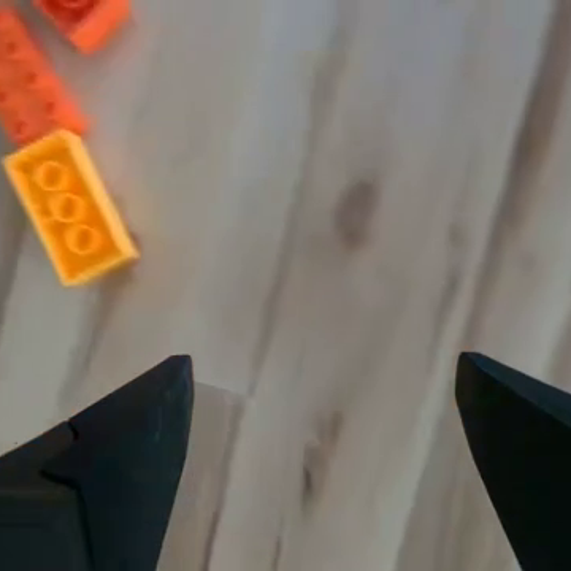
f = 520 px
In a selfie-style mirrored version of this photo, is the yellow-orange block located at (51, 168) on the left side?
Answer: No.
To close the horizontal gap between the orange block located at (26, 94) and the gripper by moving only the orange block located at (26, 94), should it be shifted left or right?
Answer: Right.
